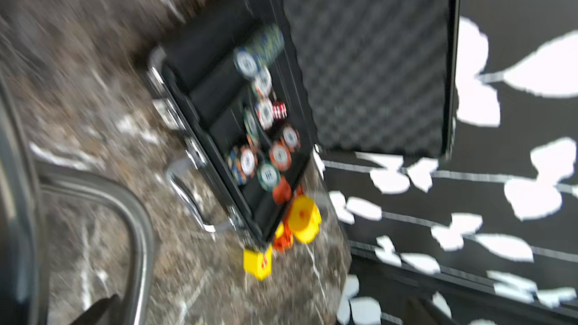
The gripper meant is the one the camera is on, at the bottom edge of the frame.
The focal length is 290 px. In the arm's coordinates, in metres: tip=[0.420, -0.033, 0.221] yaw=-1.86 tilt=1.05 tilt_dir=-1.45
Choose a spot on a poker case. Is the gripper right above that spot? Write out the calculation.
Poker case: at (360, 0)
Going straight down, the gripper lands at: (16, 205)
Error right in the picture ≈ 0.289 m
Error up in the picture ≈ 0.181 m
Picture right, in the arm's axes = (cos(yaw), sin(yaw)) = (cos(-1.86), sin(-1.86)) = (-0.285, -0.958)
Picture up, in the arm's axes = (-sin(yaw), cos(yaw)) = (0.958, -0.285)
Move = error right × picture right + error up × picture up = 0.289 × (-0.285, -0.958) + 0.181 × (0.958, -0.285) = (0.091, -0.328) m
Goal = tip + move = (0.420, -0.033) + (0.091, -0.328) = (0.511, -0.361) m
Distance to move = √(0.091² + (-0.328)²) = 0.340 m
Lined up (within 0.02 m)? 0.340 ≥ 0.02, so no
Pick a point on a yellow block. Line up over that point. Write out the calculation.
Yellow block: at (305, 216)
Going straight down, the gripper lands at: (16, 205)
Error right in the picture ≈ 0.349 m
Error up in the picture ≈ -0.102 m
Picture right, in the arm's axes = (cos(yaw), sin(yaw)) = (cos(-1.86), sin(-1.86)) = (-0.285, -0.958)
Picture up, in the arm's axes = (-sin(yaw), cos(yaw)) = (0.958, -0.285)
Move = error right × picture right + error up × picture up = 0.349 × (-0.285, -0.958) + (-0.102) × (0.958, -0.285) = (-0.197, -0.305) m
Goal = tip + move = (0.420, -0.033) + (-0.197, -0.305) = (0.223, -0.338) m
Distance to move = √((-0.197)² + (-0.305)²) = 0.363 m
Lined up before moving (within 0.02 m)? 0.363 ≥ 0.02, so no
